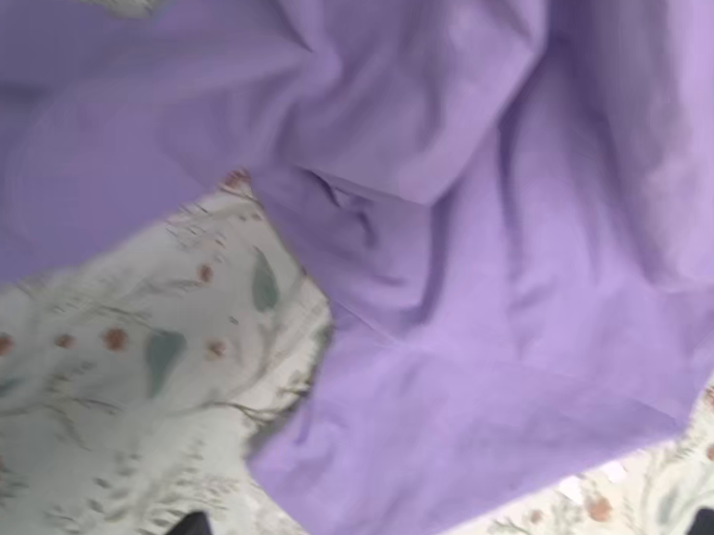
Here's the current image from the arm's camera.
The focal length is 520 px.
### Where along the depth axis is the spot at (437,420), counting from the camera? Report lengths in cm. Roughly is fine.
26 cm or so.

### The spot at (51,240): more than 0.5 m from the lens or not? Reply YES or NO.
NO

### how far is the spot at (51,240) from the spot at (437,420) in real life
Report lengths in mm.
~215 mm

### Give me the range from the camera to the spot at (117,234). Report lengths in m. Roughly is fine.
It's roughly 0.30 m from the lens.

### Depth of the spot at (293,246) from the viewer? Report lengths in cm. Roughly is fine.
I'd say 28 cm.

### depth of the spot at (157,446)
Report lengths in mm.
I'd say 279 mm.

